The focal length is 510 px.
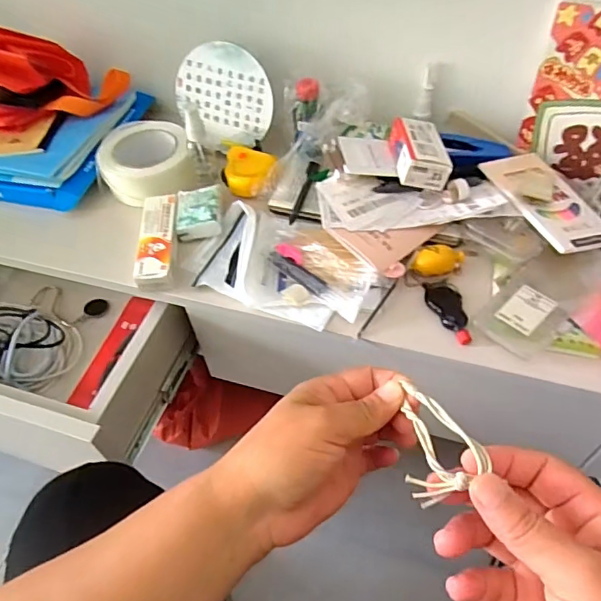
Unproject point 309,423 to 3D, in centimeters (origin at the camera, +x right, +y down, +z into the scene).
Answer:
(0.5, 6.5, 27.2)

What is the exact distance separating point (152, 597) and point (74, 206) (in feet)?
1.834

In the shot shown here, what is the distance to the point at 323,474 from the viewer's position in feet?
0.905

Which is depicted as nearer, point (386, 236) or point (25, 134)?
point (386, 236)

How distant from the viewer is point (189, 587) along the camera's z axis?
0.874 ft

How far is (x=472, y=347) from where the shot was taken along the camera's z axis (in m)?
0.513

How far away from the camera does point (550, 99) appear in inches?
24.42

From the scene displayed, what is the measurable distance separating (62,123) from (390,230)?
1.713 ft

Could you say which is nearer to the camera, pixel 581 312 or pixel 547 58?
pixel 581 312

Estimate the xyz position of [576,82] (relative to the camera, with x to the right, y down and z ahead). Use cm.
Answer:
(32.2, -25.5, 59.5)

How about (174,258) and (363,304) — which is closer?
(363,304)

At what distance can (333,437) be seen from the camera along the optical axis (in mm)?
276

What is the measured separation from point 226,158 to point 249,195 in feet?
0.253

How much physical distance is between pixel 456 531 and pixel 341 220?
387 millimetres

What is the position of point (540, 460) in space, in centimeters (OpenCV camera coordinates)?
(12.1, 8.1, 25.6)

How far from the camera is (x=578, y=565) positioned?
21.0 centimetres

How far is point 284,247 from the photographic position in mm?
588

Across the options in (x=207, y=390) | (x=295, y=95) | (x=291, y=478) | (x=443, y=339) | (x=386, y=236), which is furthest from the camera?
(x=207, y=390)

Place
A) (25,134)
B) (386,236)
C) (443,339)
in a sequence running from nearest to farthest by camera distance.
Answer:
1. (443,339)
2. (386,236)
3. (25,134)

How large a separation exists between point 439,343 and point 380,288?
0.089m

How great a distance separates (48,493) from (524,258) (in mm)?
517

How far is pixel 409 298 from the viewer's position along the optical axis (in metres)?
0.561

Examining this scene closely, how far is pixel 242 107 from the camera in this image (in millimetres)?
699
